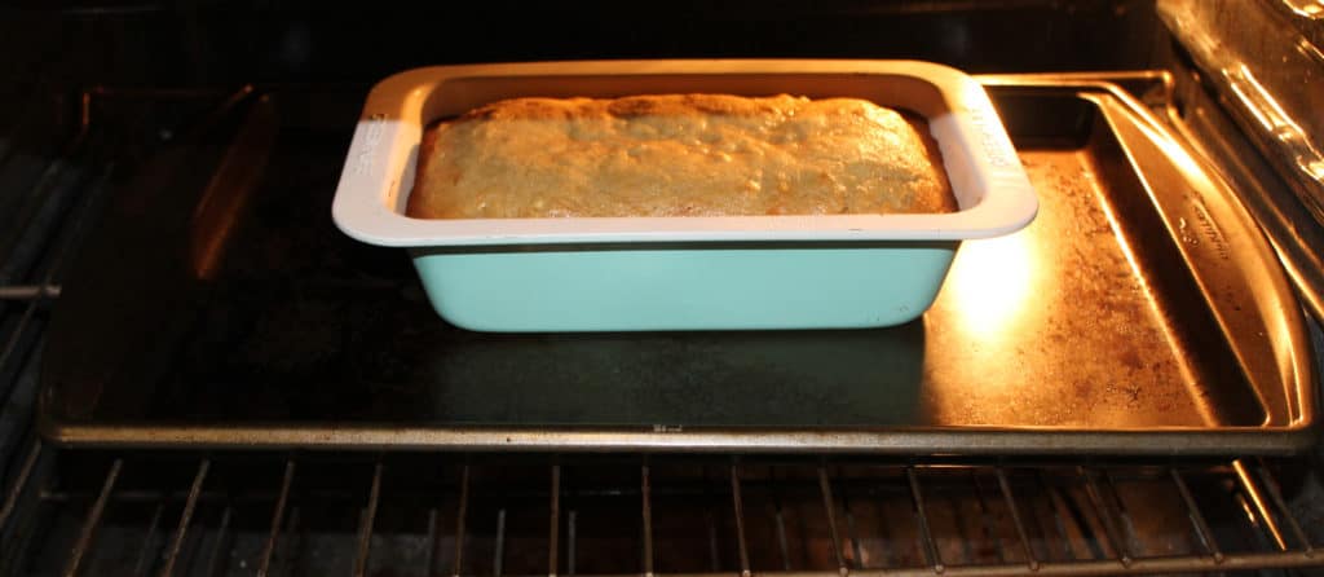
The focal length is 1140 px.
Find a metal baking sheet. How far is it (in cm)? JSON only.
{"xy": [939, 382], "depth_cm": 46.0}
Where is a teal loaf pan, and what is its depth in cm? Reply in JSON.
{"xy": [682, 245], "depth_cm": 43.5}
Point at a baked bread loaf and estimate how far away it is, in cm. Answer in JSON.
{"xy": [678, 158], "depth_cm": 46.8}
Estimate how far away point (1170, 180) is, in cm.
52.5
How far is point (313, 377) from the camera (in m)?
0.464
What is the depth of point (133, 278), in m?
0.488
